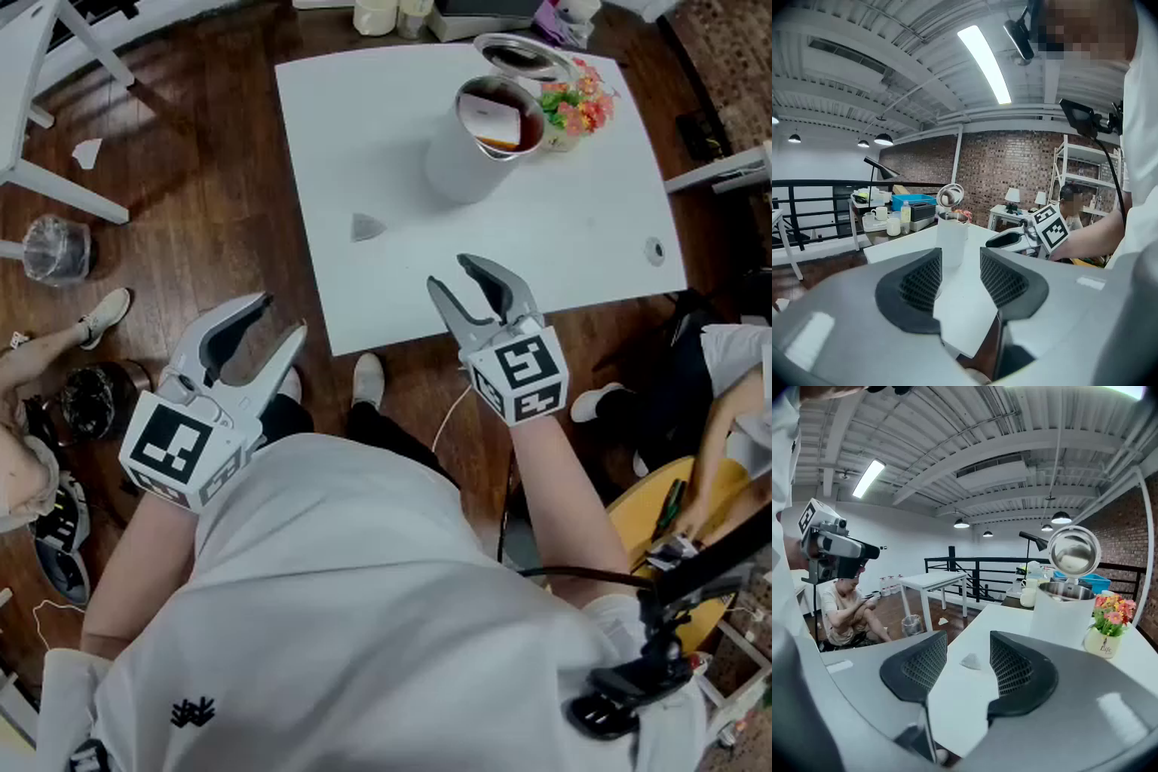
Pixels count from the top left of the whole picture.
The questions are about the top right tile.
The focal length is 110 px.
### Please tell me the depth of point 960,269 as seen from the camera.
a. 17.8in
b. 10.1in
a. 17.8in

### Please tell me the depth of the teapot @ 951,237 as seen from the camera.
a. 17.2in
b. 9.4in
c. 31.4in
a. 17.2in

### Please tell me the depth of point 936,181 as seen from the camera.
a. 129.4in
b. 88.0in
a. 129.4in

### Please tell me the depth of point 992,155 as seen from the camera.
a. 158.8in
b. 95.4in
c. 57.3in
b. 95.4in

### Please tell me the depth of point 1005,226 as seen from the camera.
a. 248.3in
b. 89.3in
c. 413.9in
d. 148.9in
b. 89.3in

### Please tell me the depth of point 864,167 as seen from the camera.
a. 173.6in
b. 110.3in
a. 173.6in

